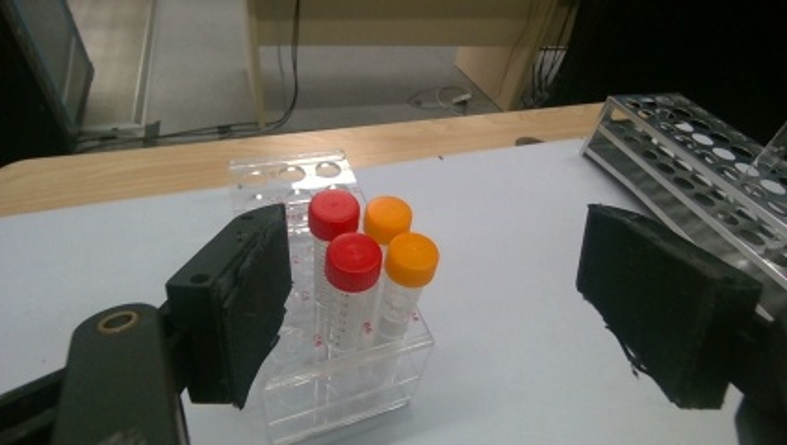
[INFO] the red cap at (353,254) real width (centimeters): 1.9
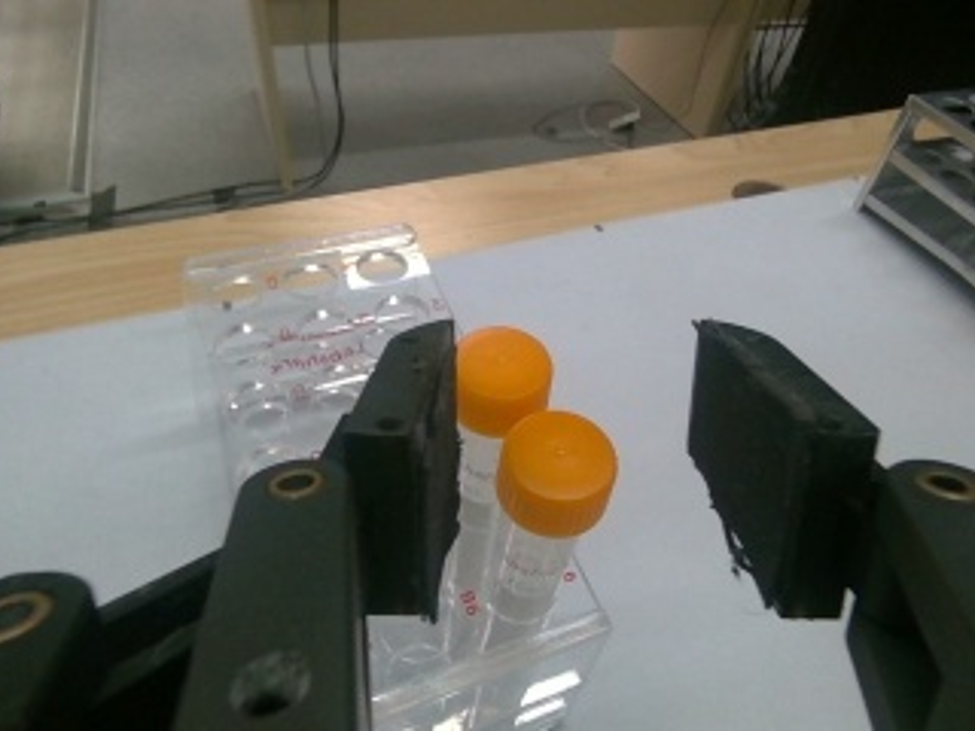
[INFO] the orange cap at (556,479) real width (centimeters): 2.0
